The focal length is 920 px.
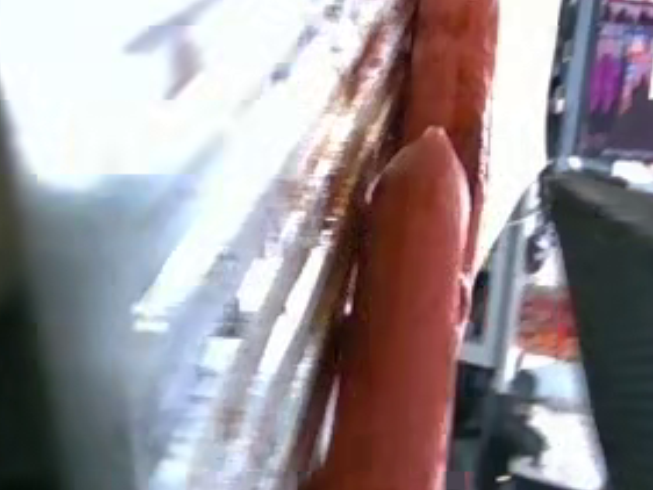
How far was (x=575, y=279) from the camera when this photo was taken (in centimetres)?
9.9

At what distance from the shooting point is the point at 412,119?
169 mm

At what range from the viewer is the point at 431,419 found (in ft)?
0.422

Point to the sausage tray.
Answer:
(226,45)

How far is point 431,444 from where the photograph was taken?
0.128 m

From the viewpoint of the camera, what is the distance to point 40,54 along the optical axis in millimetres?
66

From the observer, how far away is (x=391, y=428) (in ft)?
0.417

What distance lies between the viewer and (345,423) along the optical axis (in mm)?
129

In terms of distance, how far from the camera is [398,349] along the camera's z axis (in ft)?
0.426
